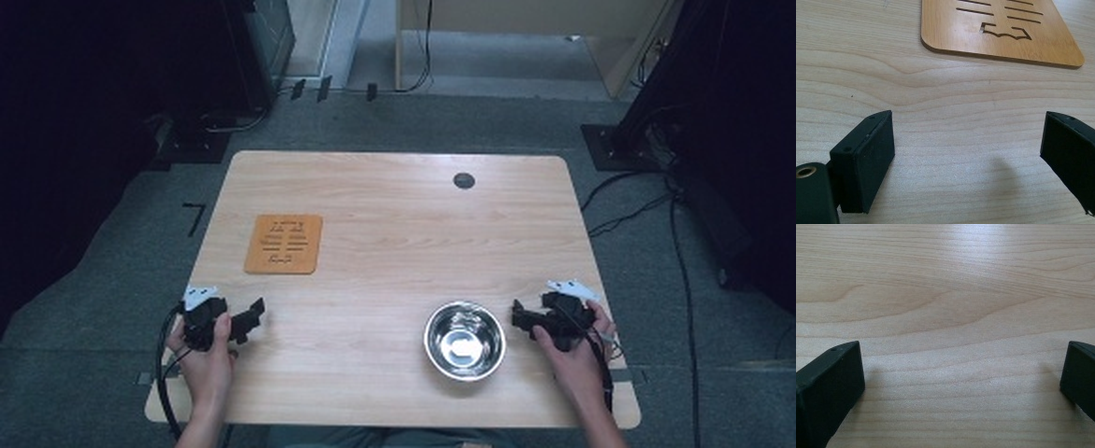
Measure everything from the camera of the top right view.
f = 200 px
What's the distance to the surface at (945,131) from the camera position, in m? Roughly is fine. 0.12 metres
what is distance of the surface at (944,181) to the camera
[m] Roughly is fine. 0.10 metres
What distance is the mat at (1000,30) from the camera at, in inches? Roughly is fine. 7 inches
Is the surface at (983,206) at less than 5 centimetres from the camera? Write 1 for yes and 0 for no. 0
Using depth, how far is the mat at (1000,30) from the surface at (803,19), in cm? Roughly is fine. 15 centimetres
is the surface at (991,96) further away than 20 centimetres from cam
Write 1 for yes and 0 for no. 0
